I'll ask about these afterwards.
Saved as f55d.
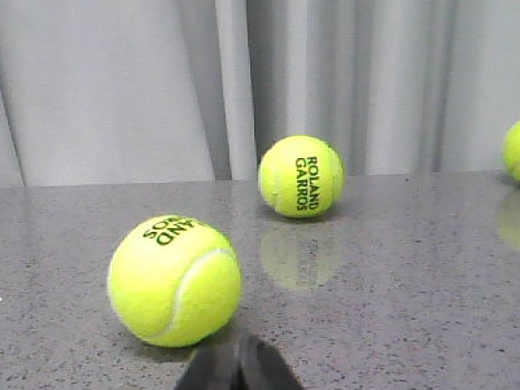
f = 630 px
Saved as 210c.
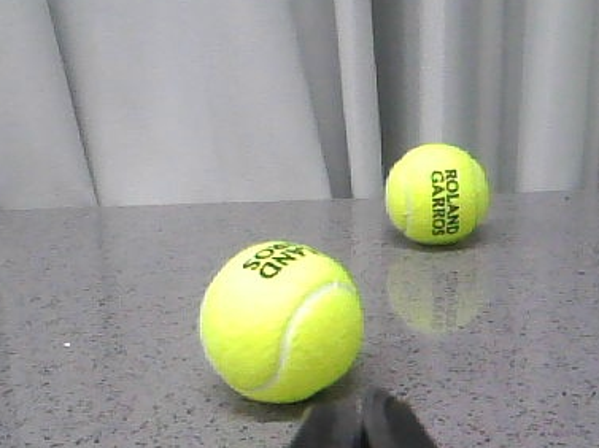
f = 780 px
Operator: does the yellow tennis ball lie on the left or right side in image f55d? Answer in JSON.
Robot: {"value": "left"}
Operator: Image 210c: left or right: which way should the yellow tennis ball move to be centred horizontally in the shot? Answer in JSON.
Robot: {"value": "left"}
